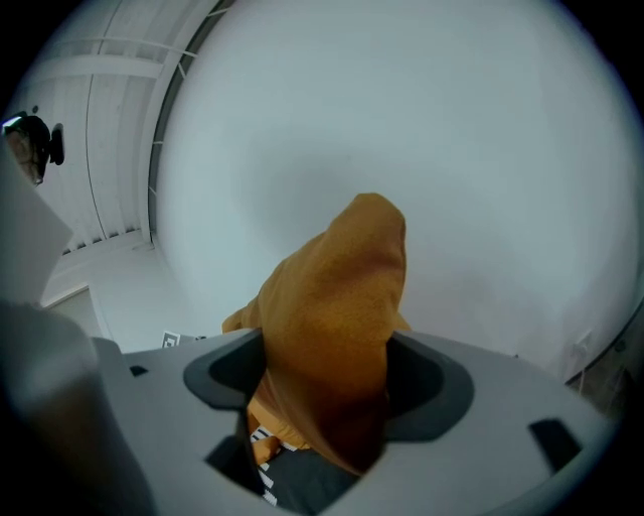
Please tell me whether pixel 444,259 or pixel 292,371 is farther from the camera. pixel 444,259
Need to know the nearer one: pixel 310,126 or pixel 258,177. pixel 310,126
Let me know the depth of pixel 238,127. Answer in inches. Leave out the unit. 13.9
Which object has the greater depth, pixel 413,171 or pixel 299,181? pixel 299,181
